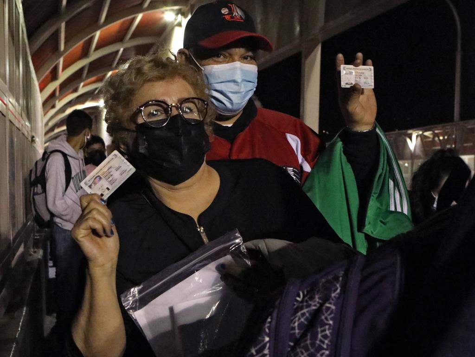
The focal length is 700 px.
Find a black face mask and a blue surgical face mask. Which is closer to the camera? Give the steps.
Black face mask: at (170, 150), depth ≈ 143.7 cm
Blue surgical face mask: at (230, 85), depth ≈ 168.9 cm
Comparison: 143.7 < 168.9
Closer: black face mask
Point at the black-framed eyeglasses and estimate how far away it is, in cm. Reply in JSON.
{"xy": [164, 112], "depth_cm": 143.8}
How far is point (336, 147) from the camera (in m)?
1.573
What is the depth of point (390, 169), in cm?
156.1
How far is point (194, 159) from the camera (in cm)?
145.4
